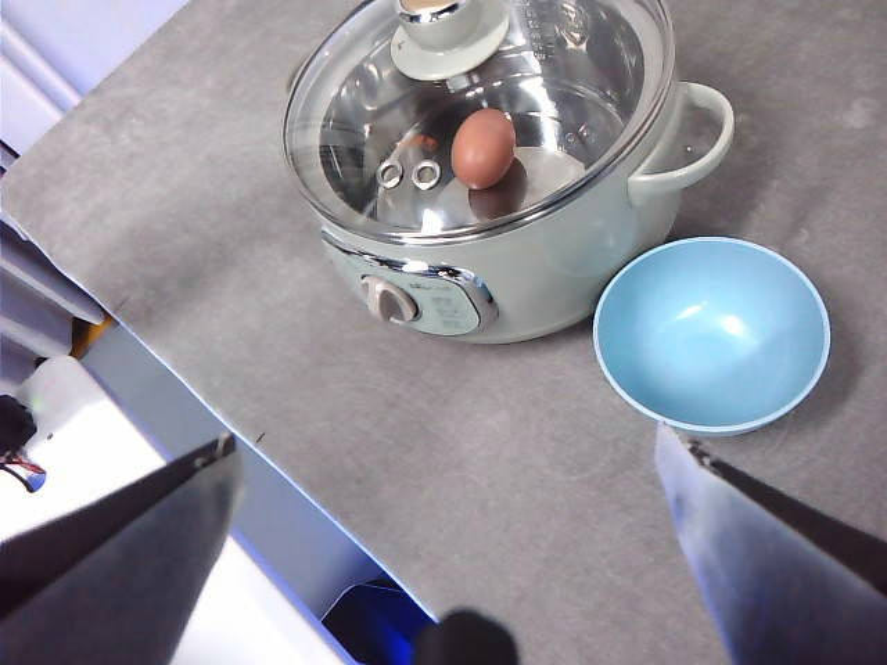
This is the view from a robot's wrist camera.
Q1. For the bowl located at (713, 335) to be kept by the crop, which half of the frame should be trimmed off, left or right?
A1. left

Q2. Which way should the camera pan to bring the lid to the centre of the view, right or left?
A2. right

